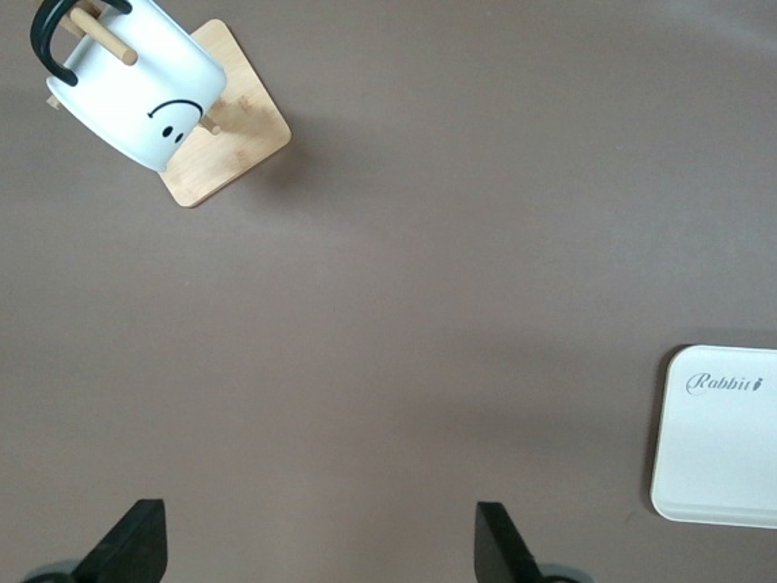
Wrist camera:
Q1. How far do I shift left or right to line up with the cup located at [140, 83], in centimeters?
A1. Looks like 13.0 cm to the left.

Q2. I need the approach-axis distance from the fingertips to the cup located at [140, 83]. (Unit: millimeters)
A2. Something like 195 mm.

